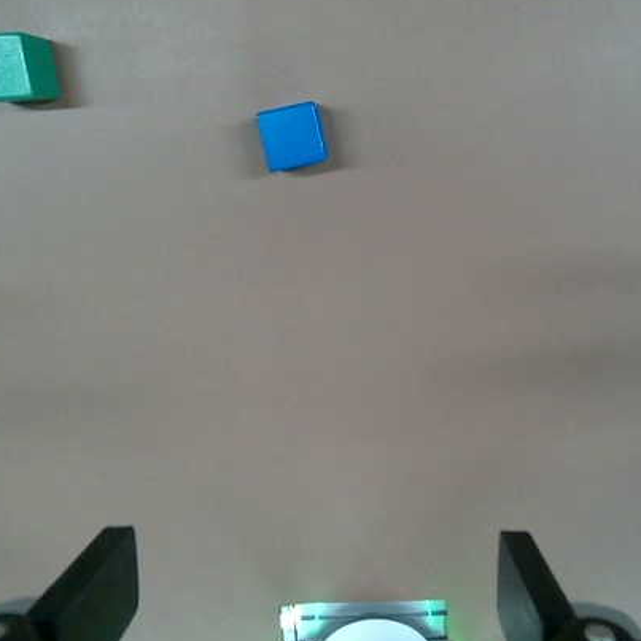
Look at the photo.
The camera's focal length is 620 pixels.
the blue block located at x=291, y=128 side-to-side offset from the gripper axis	4.7 cm left.
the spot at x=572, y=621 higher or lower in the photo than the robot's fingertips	Lower.
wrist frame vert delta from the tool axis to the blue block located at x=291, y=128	18.0 cm up.
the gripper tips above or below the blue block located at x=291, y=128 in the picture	Below.
